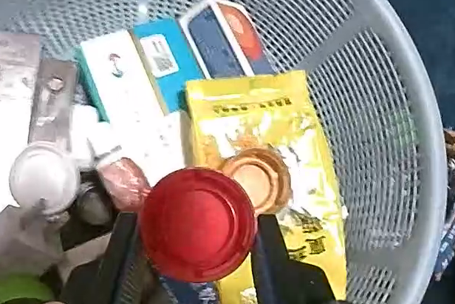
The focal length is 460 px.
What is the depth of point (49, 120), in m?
0.202
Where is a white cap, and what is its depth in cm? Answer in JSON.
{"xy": [43, 175], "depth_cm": 19.0}
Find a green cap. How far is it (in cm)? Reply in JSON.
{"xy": [15, 291], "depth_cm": 16.6}
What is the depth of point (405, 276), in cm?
17.4
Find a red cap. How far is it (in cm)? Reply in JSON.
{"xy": [198, 224], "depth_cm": 11.3}
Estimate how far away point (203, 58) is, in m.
0.228
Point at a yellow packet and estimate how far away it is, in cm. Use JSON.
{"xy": [265, 123], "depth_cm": 19.9}
